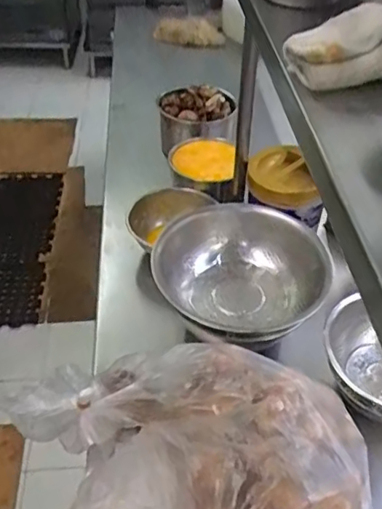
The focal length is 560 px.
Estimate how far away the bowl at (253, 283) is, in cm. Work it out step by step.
Edges: (151, 274), (333, 274)
Physical size ≈ 28.3 cm
Apparent size = 333 - 151 = 182 px
Distance from the camera = focal length * physical size / apparent size = 560 * 28.3 / 182 = 87.1 cm
